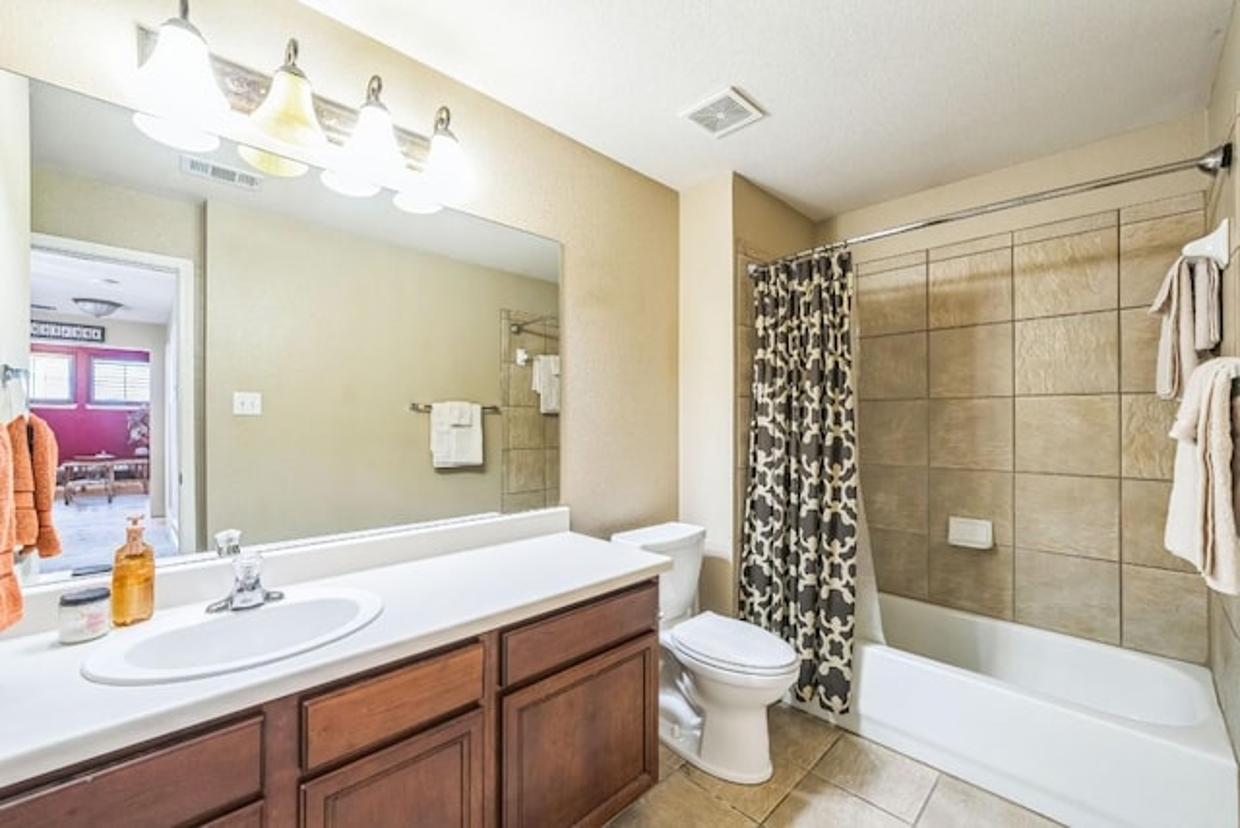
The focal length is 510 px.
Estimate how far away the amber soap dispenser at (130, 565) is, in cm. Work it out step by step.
Opposite edges: (134, 516), (131, 625)
True size ~ 23.2 cm
Size in pixels = sqrt((134 - 131)**2 + (625 - 516)**2) = 109 px
Distance = focal length * true size / size in pixels = 510 * 23.2 / 109 = 108.6 cm
